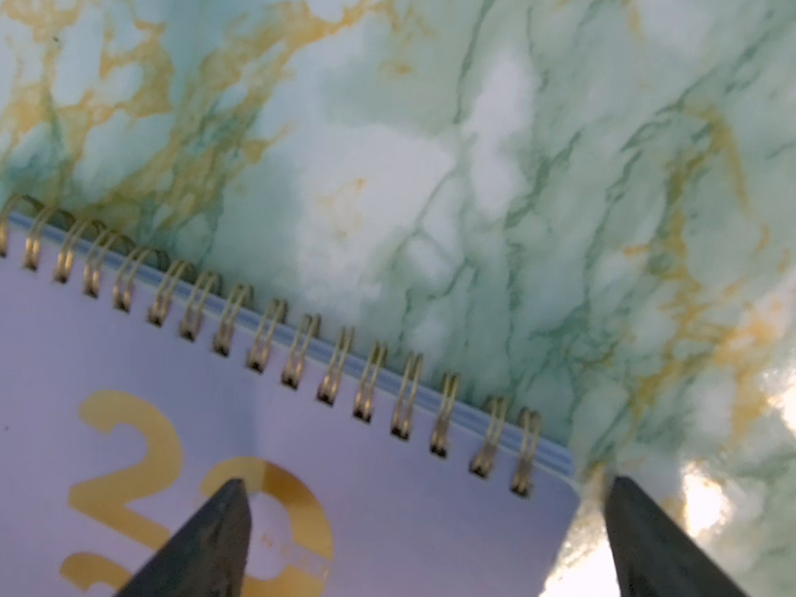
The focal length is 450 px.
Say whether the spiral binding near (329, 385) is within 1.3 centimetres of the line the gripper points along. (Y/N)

N

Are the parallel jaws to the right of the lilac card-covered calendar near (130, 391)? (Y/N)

Y

